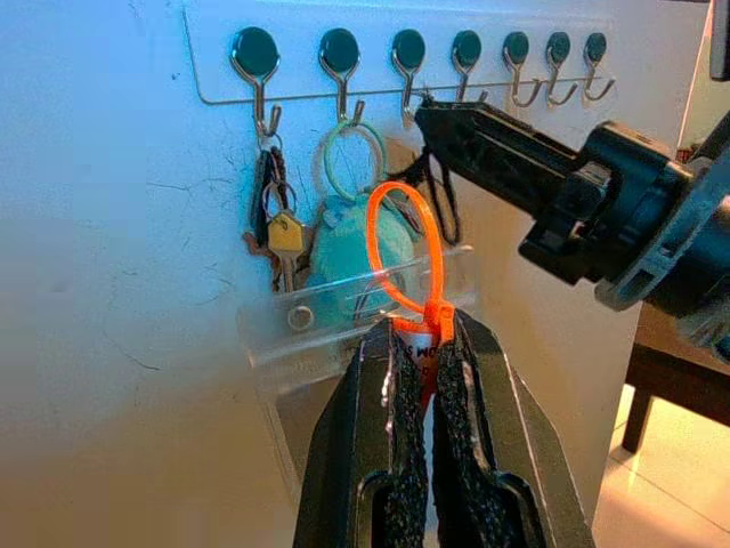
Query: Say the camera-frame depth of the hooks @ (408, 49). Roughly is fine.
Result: Judging by eye, the hooks @ (408, 49) are 23 cm from the camera.
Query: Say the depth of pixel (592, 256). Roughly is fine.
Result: Judging by eye, pixel (592, 256) is 19 cm from the camera.
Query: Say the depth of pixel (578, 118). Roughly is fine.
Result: Judging by eye, pixel (578, 118) is 32 cm from the camera.
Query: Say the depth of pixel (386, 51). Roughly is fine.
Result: Judging by eye, pixel (386, 51) is 23 cm from the camera.
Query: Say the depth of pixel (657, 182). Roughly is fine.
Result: Judging by eye, pixel (657, 182) is 17 cm from the camera.
